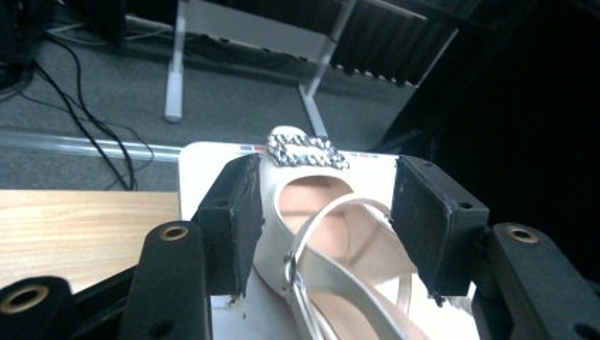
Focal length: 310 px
Would you say the surface at x=187, y=228 or the surface at x=14, y=123 is farther from the camera?
A: the surface at x=14, y=123
B: the surface at x=187, y=228
A
In this picture, how far from the camera is the surface at x=480, y=251?
A: 31 centimetres
B: 7 centimetres
C: 3 centimetres
D: 15 centimetres
B
How far from the camera would you say the surface at x=54, y=64 is?
A: 26 centimetres
B: 135 centimetres
C: 78 centimetres
D: 45 centimetres
B
Assess if the surface at x=16, y=148 is at a larger distance from the camera than the surface at x=207, y=53.
A: Yes
B: No
B
